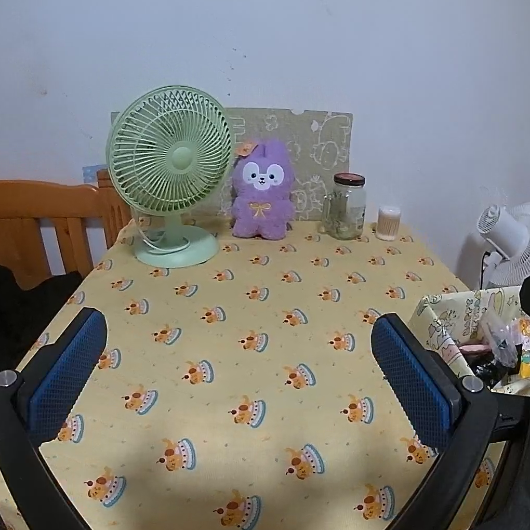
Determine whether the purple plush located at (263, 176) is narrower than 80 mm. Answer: no
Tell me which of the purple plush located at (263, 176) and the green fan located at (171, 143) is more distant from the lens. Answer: purple plush
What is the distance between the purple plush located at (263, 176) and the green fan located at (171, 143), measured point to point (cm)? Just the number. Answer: 27.2
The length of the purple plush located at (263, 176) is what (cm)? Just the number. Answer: 22.4
